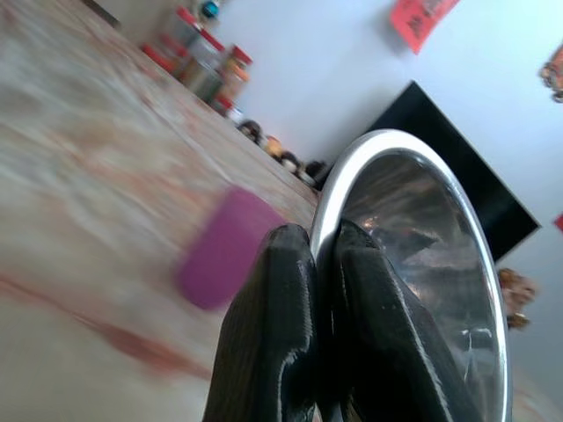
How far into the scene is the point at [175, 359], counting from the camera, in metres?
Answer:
about 0.204m
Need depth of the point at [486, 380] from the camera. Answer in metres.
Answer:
about 0.149m
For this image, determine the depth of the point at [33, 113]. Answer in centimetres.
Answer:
about 28.4cm
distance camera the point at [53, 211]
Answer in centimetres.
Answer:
about 22.0cm
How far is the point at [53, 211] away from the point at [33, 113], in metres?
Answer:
about 0.118m
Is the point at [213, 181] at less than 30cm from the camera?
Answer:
no
